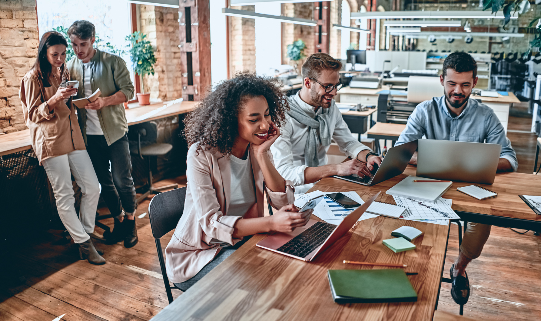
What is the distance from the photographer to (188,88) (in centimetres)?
529

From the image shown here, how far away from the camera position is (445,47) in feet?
65.3

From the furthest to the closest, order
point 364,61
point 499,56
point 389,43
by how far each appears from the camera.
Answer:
1. point 389,43
2. point 499,56
3. point 364,61

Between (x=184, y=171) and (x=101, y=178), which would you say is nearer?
(x=101, y=178)

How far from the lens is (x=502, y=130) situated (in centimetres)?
246

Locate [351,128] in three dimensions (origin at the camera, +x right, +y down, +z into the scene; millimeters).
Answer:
(953, -374, 4918)

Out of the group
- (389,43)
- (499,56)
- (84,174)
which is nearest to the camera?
(84,174)

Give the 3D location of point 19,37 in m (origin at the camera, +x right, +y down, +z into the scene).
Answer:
(-2.05, -1.00, 3.41)

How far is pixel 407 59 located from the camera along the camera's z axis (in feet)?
29.5

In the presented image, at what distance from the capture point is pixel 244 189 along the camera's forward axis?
5.96ft

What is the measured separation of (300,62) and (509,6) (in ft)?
20.5

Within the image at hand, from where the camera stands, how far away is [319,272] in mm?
1289

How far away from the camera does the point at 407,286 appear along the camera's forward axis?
119cm

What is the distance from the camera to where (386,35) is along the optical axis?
17.2 metres

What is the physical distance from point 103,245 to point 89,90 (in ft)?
3.96

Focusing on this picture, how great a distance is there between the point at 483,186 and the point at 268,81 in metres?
1.20

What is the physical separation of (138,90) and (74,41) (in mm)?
2197

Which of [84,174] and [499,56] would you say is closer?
[84,174]

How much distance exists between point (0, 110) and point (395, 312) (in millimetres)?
3429

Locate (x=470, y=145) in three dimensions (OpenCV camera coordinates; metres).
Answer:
(0.97, -0.07, 2.03)

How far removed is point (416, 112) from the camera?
269 centimetres

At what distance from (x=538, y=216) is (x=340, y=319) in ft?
3.81

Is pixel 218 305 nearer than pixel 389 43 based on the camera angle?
Yes
